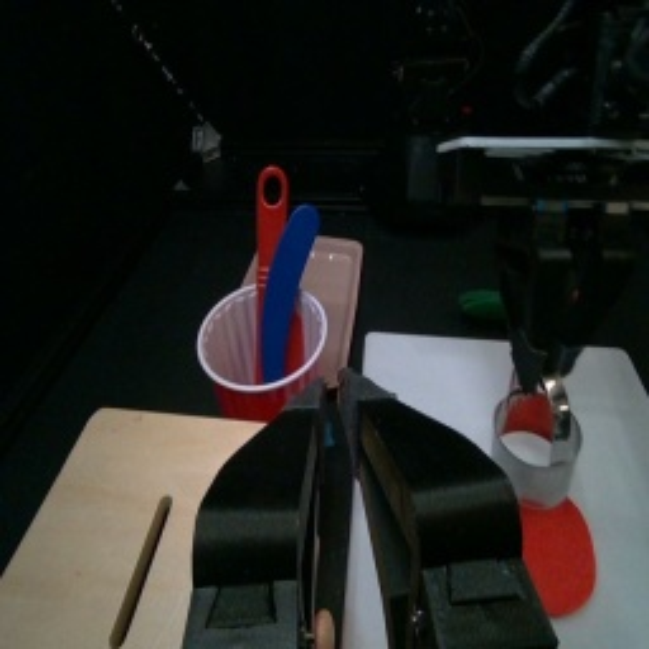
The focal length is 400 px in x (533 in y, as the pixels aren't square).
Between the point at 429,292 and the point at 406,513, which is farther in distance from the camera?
the point at 429,292

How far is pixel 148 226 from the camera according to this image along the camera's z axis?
58.6cm

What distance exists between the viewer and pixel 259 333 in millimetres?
315

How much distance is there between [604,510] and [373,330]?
0.769 feet

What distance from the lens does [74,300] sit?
1.548 feet

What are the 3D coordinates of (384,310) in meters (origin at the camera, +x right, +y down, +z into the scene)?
(0.068, -0.013, 0.457)

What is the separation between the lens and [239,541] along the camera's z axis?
0.229 ft

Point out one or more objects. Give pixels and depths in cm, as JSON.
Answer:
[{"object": "wooden box", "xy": [140, 541], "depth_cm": 19.8}]

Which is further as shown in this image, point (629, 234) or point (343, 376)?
point (629, 234)

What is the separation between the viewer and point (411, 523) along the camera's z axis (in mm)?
74

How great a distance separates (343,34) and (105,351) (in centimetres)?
50.7

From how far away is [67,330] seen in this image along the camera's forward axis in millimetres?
451

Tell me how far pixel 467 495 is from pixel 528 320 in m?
0.196

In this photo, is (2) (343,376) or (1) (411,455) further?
(2) (343,376)

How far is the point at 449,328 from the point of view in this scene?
430mm

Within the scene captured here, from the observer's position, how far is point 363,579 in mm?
280

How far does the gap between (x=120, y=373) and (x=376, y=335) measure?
10.97 inches

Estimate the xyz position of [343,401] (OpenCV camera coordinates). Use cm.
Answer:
(0.7, 2.0, 14.1)
